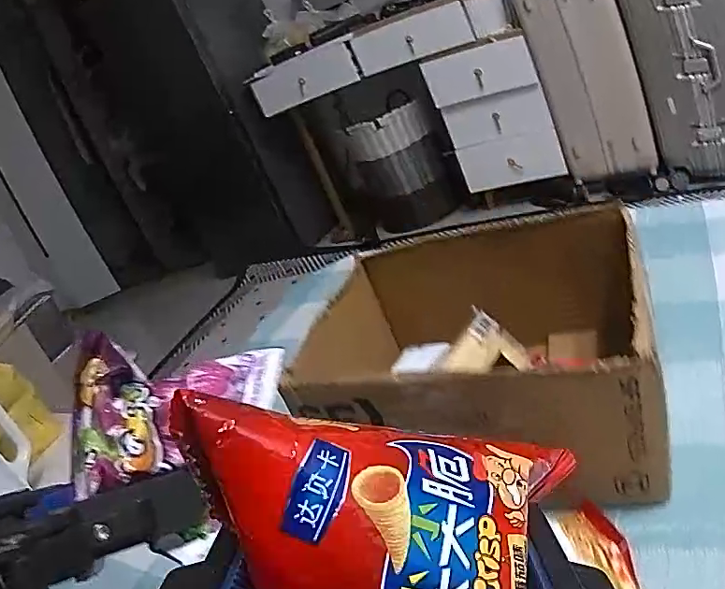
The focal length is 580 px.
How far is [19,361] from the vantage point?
3.947 feet

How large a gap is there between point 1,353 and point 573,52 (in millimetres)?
1730

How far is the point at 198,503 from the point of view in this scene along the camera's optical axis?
16.8 cm

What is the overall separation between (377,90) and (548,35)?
0.808m

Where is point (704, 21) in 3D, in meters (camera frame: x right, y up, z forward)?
(0.936, 0.810, 1.279)

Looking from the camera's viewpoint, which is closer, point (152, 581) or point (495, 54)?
point (152, 581)

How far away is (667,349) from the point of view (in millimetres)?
355

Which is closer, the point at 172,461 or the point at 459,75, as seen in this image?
the point at 172,461

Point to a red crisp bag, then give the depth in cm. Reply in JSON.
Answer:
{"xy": [406, 572], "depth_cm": 7.7}

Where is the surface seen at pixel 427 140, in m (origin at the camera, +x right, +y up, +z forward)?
(0.227, 0.550, 1.983)

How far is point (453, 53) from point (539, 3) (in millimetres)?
323

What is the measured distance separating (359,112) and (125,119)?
1.054 meters

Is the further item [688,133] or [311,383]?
[688,133]

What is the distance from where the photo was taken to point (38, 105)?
252.2cm

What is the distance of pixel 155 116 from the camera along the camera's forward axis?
7.348ft

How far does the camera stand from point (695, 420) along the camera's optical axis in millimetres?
291

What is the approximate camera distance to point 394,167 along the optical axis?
1.981 metres

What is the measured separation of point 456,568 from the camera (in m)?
0.079
